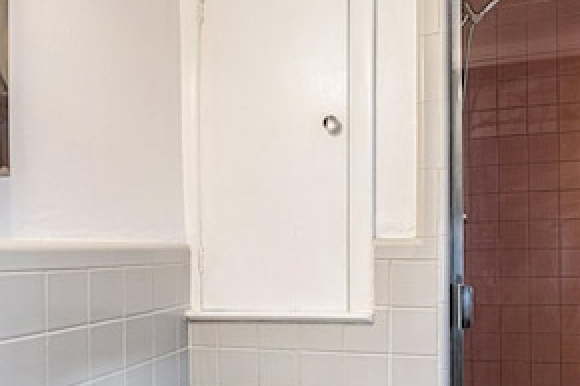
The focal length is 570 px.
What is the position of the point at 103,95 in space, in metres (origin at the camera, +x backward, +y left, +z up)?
(-1.36, 0.42, 0.22)

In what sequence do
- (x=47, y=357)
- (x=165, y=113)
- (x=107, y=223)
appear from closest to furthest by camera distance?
(x=47, y=357)
(x=107, y=223)
(x=165, y=113)

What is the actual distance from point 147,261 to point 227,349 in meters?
0.34

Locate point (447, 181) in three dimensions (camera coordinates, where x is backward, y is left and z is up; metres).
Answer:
(-1.45, -0.40, 0.03)

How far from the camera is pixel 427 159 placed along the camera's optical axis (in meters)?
1.43

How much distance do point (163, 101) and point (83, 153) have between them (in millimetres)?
351

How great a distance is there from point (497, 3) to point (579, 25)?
237 millimetres

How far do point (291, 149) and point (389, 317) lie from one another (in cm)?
51

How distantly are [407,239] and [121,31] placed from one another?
864 millimetres

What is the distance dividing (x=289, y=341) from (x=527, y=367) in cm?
68

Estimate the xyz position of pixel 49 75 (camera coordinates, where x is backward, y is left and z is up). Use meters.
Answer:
(-1.21, 0.49, 0.24)

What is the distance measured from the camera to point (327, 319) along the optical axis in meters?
1.47

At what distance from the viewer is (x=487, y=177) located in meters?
1.55

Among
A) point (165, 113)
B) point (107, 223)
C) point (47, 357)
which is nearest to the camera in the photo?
point (47, 357)

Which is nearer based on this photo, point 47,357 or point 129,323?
point 47,357

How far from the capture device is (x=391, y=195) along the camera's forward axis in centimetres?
147

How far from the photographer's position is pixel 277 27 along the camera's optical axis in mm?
1588

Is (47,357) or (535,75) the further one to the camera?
(535,75)

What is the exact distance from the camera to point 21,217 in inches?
44.0

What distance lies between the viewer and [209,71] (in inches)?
65.0

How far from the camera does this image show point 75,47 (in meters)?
1.28

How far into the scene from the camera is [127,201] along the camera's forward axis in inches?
55.6

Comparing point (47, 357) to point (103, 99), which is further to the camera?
point (103, 99)
